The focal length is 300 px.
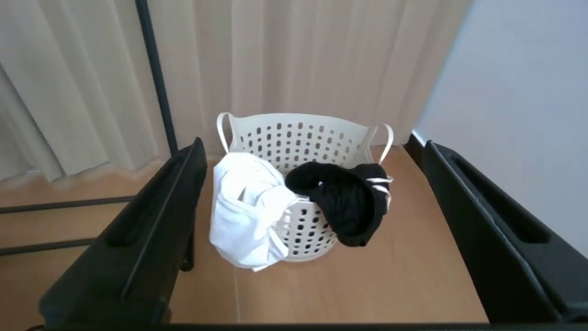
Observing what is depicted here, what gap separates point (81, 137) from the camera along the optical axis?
3.412ft

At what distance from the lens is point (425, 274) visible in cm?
94.7

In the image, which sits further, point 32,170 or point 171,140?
point 32,170

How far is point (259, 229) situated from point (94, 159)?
2.767 feet

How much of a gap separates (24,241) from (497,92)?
1.56 meters

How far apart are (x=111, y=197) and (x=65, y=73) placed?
43.3cm

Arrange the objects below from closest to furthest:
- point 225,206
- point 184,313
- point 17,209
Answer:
1. point 225,206
2. point 184,313
3. point 17,209

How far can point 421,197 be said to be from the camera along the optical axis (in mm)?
1213

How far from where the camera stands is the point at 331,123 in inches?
38.38

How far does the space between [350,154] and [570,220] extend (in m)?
0.60

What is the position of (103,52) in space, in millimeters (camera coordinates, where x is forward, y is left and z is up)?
(871, 556, 333)

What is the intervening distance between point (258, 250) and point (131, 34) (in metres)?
0.72

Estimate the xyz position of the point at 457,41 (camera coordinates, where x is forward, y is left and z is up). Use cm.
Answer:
(108.7, -60.7, 45.6)

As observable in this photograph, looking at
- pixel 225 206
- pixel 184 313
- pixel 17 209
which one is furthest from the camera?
pixel 17 209

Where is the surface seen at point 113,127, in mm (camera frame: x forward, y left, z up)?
(1006, 606, 132)

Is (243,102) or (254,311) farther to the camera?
(243,102)

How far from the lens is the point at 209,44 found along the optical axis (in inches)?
36.54

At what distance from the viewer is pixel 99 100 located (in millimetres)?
935

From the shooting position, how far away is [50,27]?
2.624 ft

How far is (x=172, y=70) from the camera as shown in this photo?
93.1cm

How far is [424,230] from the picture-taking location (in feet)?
3.57

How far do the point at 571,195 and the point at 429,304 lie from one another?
0.47 m

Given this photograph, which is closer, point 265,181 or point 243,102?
point 265,181
